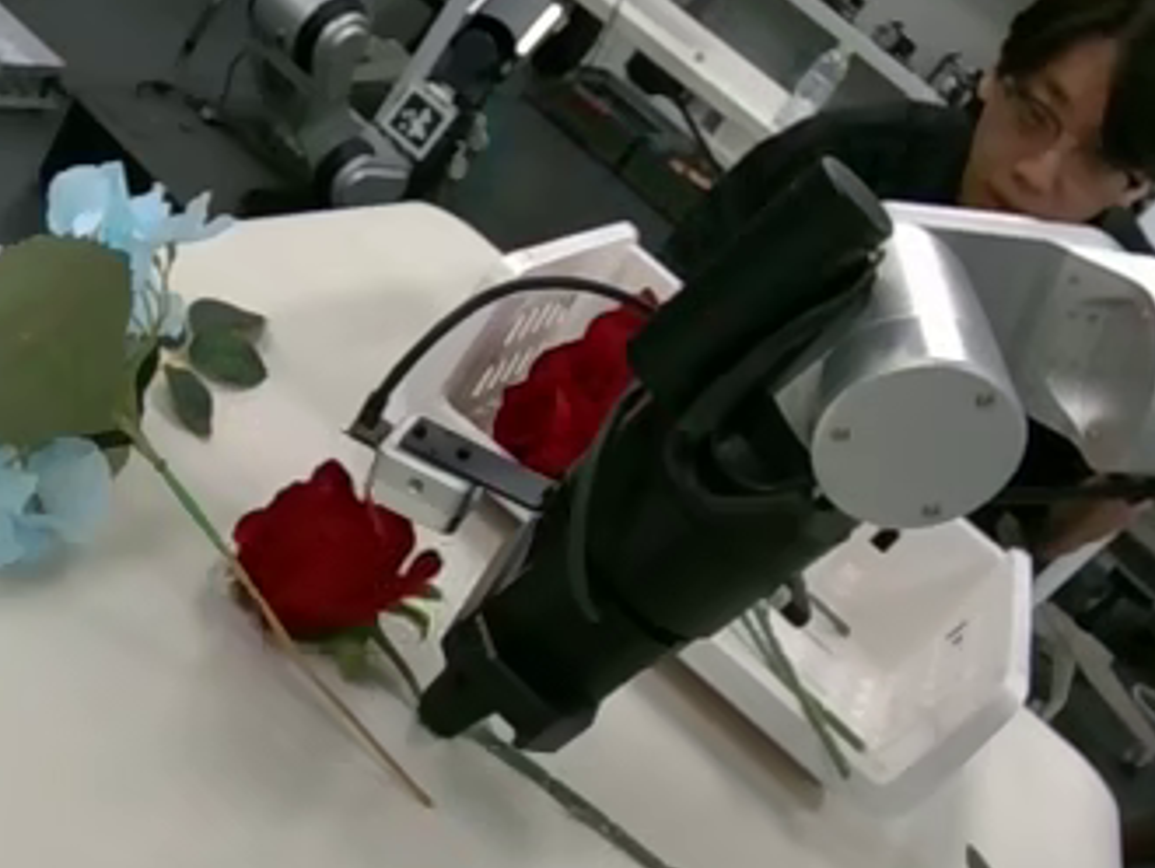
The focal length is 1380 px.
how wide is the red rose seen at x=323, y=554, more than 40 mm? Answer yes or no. yes
